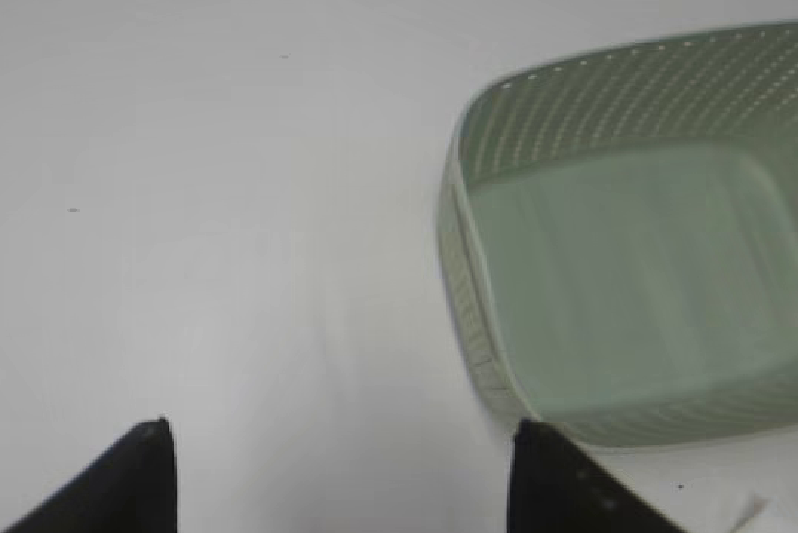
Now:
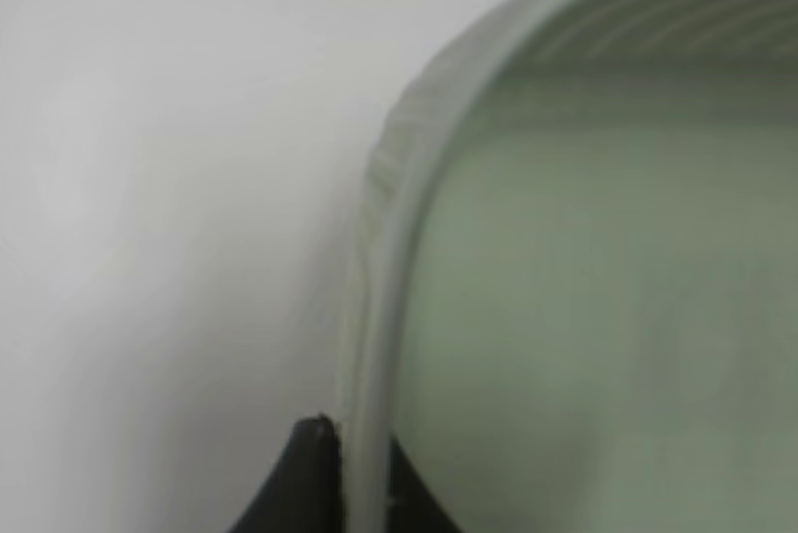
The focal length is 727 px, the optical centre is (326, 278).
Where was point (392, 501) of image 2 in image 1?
on the gripper
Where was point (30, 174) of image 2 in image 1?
[226, 462]
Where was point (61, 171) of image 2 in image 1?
[246, 453]
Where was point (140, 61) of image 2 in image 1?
[281, 356]
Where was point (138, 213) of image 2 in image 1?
[308, 467]
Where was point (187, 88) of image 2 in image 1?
[318, 364]
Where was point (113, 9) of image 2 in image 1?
[255, 327]
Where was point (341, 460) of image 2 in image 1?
on the gripper
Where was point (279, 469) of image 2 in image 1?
on the gripper
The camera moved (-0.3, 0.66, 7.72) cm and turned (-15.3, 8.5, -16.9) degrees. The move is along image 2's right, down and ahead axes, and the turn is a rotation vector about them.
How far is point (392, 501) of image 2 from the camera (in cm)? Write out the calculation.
Match in image 1: it moves with the camera, so can't triangulate
Estimated depth ≈ 9.0 cm
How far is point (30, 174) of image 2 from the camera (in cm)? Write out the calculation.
Match in image 1: (226, 462)
Lens distortion: small
Without the rotation = (226, 462) rotated by (15.3, -8.5, 16.9) degrees = (96, 216)
Disparity in x = 96 - 30 = 66 px
Pixels from centre = 96 - 326 = -230 px
Depth = (focal length · move right - pixels from centre · move ahead) / disparity = (727 · (-0.3) - (-230) · 7.72) / 66 = (-218.1 - (-1775.6)) / 66 = 1557.5 / 66 = 23.6 cm
